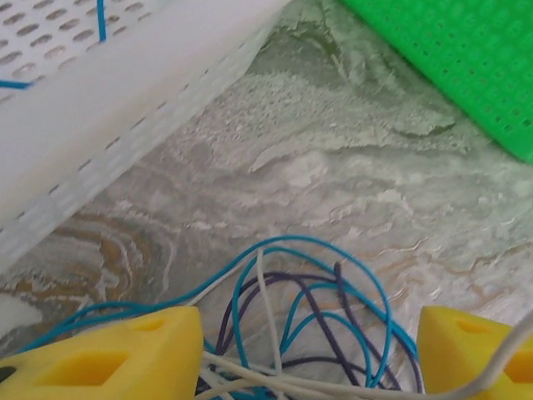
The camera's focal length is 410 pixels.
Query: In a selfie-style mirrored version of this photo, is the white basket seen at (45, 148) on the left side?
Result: No
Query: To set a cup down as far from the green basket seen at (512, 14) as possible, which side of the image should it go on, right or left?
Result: Left
